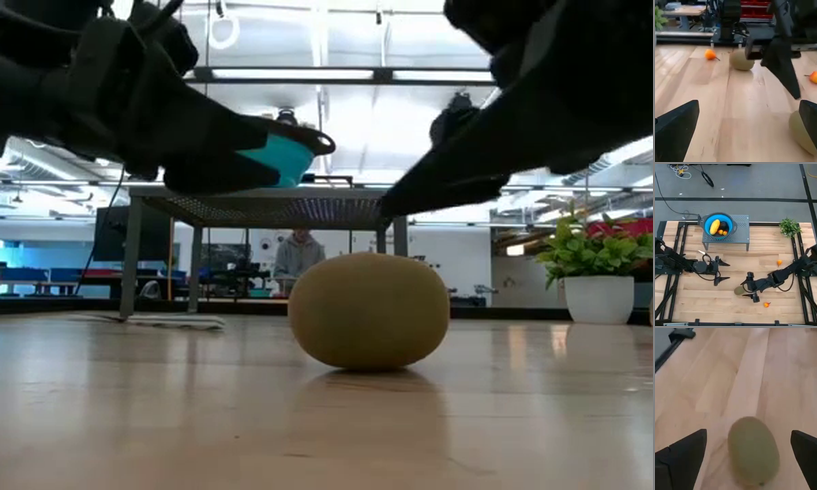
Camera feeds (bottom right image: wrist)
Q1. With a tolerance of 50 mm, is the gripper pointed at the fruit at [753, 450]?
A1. Yep

